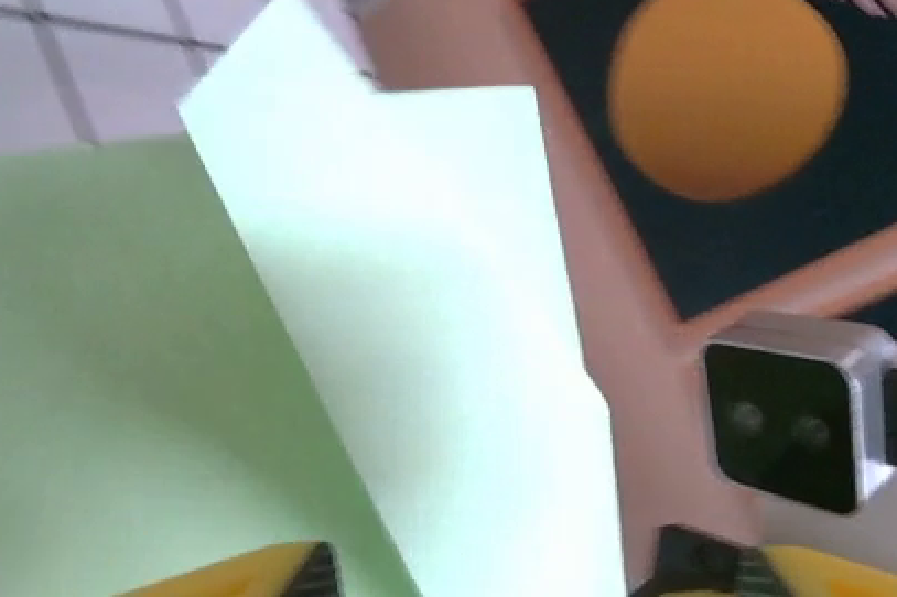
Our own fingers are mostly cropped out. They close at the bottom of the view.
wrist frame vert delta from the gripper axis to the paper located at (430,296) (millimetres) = 14 up
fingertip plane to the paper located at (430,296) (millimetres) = 39
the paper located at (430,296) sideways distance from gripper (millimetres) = 15 to the left
